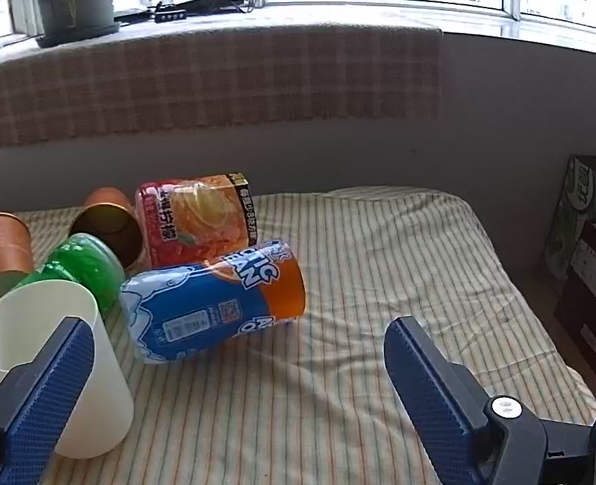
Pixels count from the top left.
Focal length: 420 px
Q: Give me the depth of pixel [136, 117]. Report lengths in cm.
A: 52.4 cm
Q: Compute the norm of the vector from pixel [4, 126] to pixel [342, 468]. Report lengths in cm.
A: 61.6 cm
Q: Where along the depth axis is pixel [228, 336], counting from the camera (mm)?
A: 287 mm
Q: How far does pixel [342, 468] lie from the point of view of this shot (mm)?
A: 222 mm
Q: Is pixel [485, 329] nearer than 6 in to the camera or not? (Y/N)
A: N
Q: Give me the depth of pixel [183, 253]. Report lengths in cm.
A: 33.7 cm
